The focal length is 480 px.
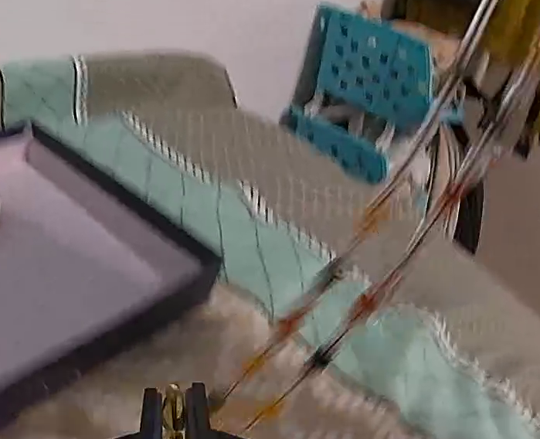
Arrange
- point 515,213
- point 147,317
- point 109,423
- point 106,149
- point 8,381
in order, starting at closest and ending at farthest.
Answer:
point 8,381 → point 109,423 → point 147,317 → point 106,149 → point 515,213

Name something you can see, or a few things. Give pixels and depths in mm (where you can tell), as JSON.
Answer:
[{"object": "long beaded necklace", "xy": [381, 289]}, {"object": "turquoise chair", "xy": [361, 99], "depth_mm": 859}, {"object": "dark blue tray", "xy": [145, 291]}]

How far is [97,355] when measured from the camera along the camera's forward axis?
187 millimetres

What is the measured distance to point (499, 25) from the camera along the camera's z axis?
3.231ft

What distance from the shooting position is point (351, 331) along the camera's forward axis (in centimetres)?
28.4

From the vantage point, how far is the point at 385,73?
0.818m

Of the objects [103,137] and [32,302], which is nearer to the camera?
[32,302]

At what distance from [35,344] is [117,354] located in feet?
0.129

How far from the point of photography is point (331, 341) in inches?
10.09

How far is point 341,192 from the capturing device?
44.7 centimetres

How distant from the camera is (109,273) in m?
0.251

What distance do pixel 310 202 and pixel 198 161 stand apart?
10.3 centimetres

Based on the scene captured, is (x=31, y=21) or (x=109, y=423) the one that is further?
(x=31, y=21)

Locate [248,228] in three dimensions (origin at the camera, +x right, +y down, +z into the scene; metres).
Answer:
(-0.015, 0.006, 0.339)

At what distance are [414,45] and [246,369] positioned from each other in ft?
2.356

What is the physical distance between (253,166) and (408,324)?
0.205m

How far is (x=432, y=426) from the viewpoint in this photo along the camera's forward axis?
24.1 cm

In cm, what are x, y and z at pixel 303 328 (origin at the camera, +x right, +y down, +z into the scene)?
(2.0, 6.2, 27.2)
